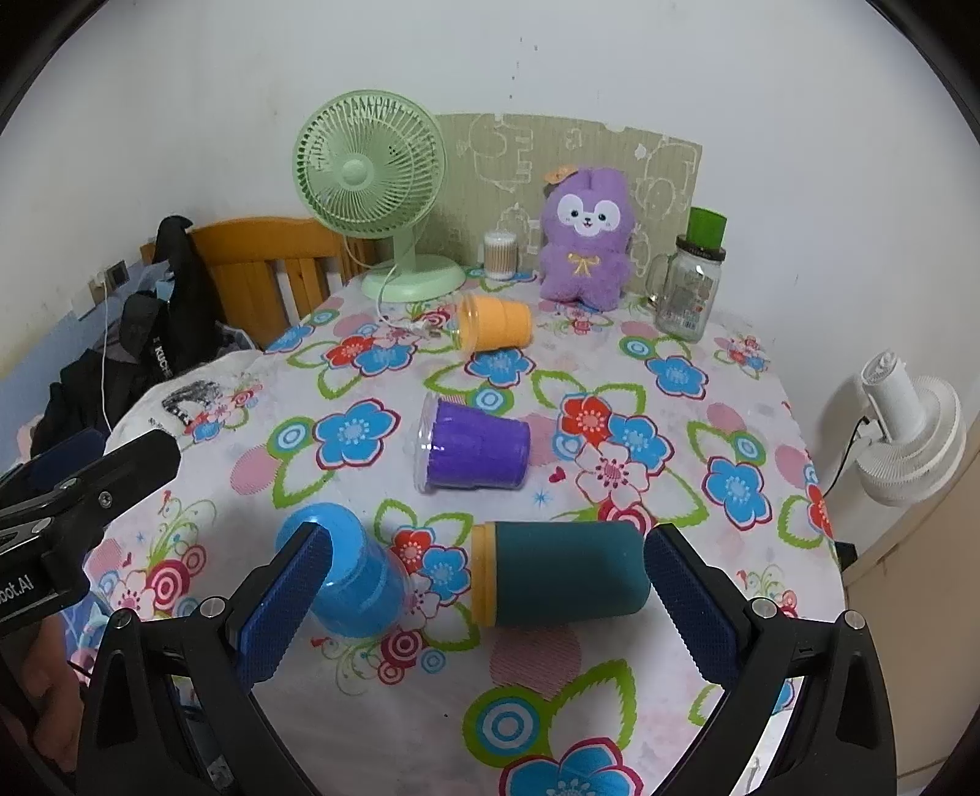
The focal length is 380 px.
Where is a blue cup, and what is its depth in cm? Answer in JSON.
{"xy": [359, 576], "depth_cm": 17.5}
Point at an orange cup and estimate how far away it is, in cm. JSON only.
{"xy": [493, 322], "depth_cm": 39.9}
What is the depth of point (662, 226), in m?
0.505
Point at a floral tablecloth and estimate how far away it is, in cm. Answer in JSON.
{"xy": [613, 692], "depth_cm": 18.1}
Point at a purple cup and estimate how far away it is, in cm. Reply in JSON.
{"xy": [472, 447], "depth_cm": 26.2}
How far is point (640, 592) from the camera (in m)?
0.193
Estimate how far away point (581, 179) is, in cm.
46.7
